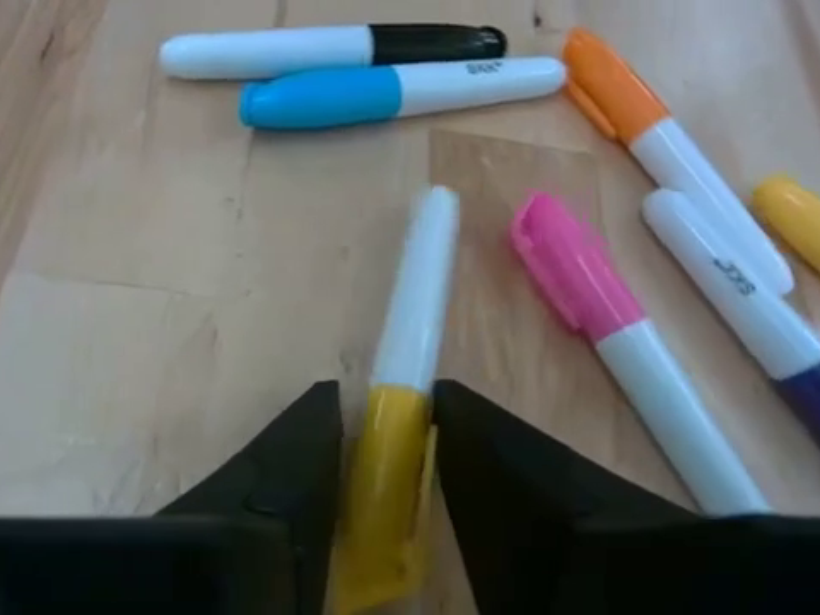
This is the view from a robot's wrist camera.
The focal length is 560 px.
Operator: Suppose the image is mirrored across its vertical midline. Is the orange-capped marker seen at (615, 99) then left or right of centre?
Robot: left
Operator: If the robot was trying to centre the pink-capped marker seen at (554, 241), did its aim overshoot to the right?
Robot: no
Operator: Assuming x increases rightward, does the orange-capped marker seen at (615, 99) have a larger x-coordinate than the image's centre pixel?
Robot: yes
